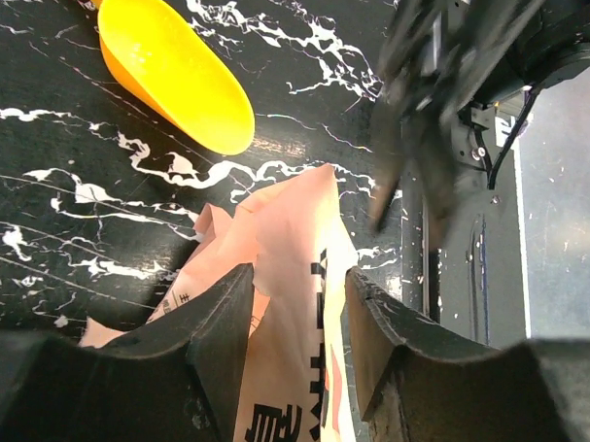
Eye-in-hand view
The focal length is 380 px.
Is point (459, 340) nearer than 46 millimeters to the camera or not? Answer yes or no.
no
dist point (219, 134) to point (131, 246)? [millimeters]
~93 millimeters
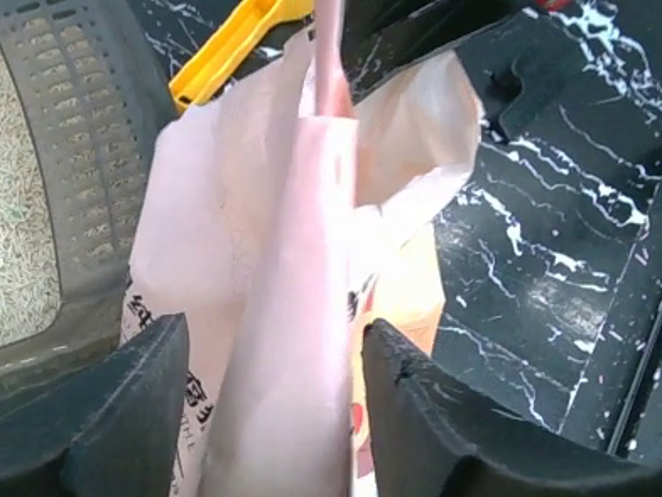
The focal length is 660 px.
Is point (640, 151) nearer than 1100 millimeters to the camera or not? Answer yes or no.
yes
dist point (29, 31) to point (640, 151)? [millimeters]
~417 millimeters
